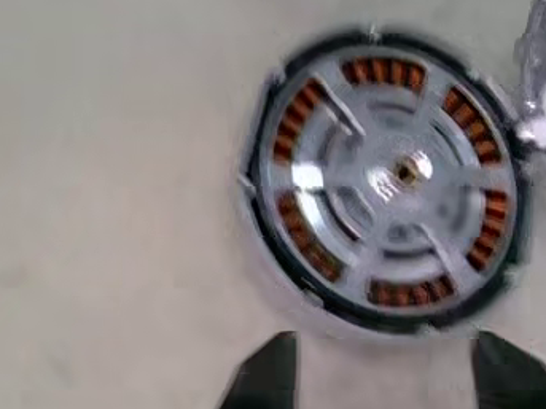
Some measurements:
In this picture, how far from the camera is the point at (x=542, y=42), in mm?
177 millimetres
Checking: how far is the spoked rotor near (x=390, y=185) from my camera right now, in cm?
18.1 centimetres
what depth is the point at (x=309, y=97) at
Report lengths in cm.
18.6 centimetres
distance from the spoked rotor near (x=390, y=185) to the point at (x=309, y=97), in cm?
3.5 centimetres
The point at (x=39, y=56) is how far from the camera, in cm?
17.9 centimetres
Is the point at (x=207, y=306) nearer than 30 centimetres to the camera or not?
yes
